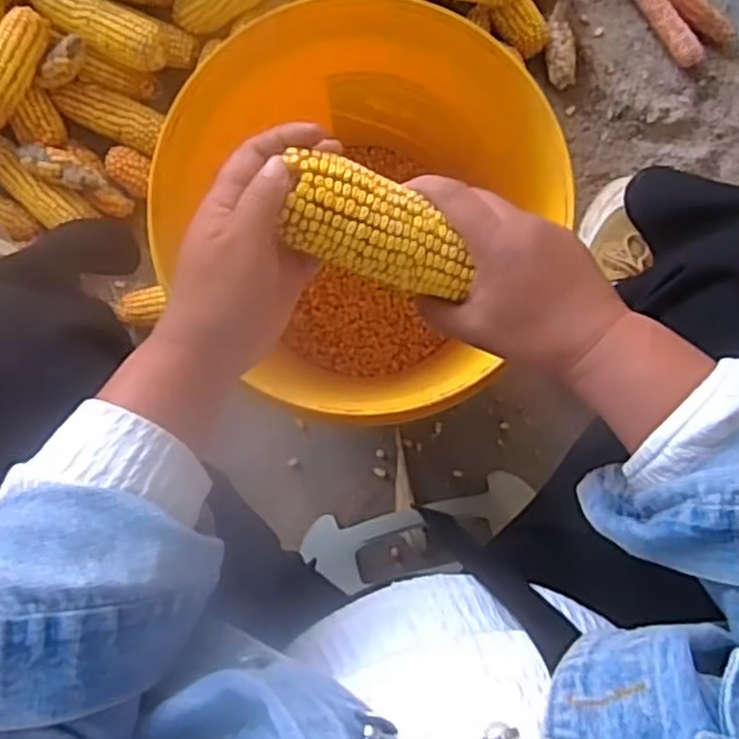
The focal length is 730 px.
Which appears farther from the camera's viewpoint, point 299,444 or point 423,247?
point 299,444

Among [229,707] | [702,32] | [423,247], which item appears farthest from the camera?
[702,32]

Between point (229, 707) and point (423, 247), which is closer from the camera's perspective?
point (229, 707)

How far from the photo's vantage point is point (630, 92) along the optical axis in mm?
835

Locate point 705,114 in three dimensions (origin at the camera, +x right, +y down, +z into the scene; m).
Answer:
(0.407, -0.311, 0.839)

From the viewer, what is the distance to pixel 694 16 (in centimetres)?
81.8

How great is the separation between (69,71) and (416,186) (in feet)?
1.811

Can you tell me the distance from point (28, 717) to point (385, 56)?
0.500 metres

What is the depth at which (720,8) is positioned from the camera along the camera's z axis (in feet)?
2.717

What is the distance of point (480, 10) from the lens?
0.808 metres

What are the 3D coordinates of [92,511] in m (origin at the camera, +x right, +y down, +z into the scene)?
(-0.119, 0.059, 0.327)

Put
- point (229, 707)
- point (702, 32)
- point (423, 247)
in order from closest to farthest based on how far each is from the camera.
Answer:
1. point (229, 707)
2. point (423, 247)
3. point (702, 32)

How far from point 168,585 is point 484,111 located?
0.430 metres

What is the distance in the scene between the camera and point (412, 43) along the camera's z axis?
0.543 metres

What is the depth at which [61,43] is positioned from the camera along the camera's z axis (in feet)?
2.478

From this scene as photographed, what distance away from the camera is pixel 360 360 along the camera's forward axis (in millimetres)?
805

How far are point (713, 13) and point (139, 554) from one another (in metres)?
0.866

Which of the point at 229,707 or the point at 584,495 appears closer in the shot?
the point at 229,707

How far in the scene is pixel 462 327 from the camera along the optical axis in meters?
0.411

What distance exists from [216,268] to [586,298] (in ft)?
0.632

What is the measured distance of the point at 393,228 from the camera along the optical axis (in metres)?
0.379

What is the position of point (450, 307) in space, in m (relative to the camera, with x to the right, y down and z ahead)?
(0.048, -0.038, 0.413)

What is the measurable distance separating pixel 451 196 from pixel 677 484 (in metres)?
0.188
